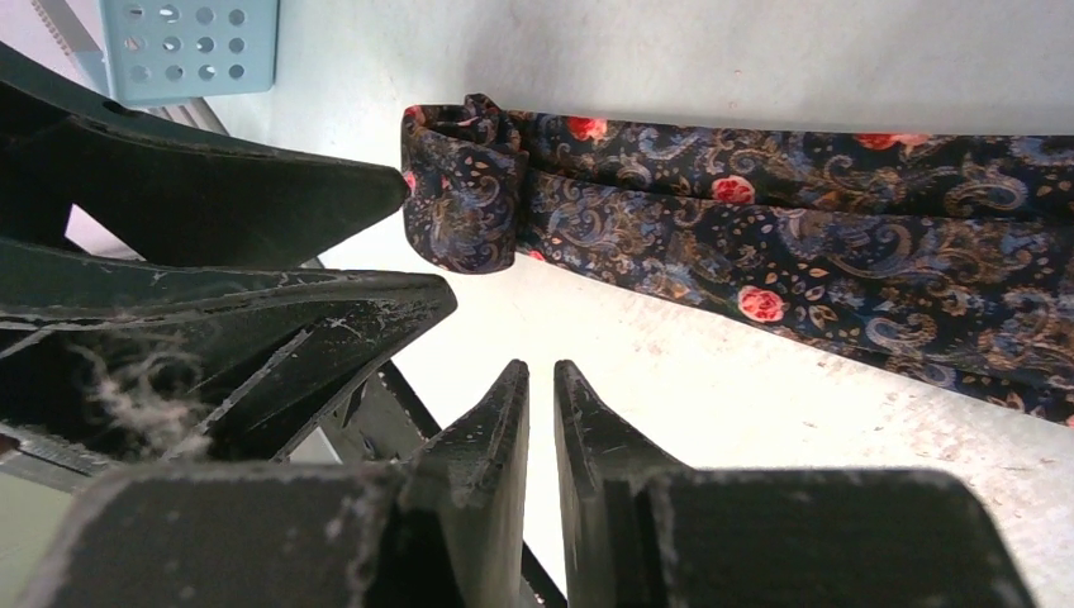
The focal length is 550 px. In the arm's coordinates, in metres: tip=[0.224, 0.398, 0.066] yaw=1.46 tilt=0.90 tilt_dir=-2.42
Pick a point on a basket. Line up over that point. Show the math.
Basket: pixel (188, 50)
Spot straight below the gripper: (653, 316)
Gap right in the picture ≈ -0.244 m
Gap up in the picture ≈ 0.103 m
Picture right, in the arm's axes = (cos(yaw), sin(yaw)) = (cos(1.46), sin(1.46)) = (0.111, 0.994)
Picture up, in the arm's axes = (-sin(yaw), cos(yaw)) = (-0.994, 0.111)
Move = gap right * picture right + gap up * picture up = -0.244 * (0.111, 0.994) + 0.103 * (-0.994, 0.111) = (-0.129, -0.231) m
Goal = tip + move = (0.224, 0.398) + (-0.129, -0.231) = (0.095, 0.167) m
Length of the move = sqrt((-0.129)^2 + (-0.231)^2) = 0.265 m
Lined up to begin with (within 0.02 m)? 0.265 >= 0.02, so no
